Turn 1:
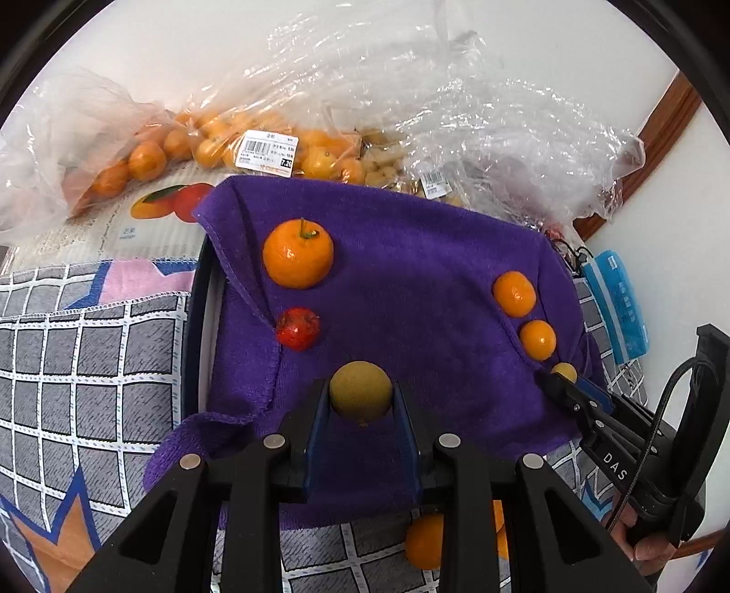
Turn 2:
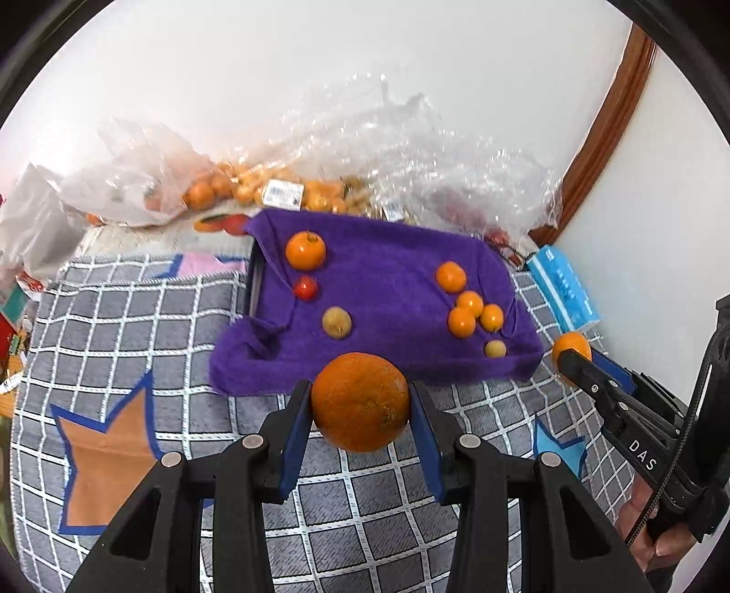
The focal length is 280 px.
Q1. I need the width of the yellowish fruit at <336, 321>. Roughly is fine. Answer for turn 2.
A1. Roughly 27 mm.

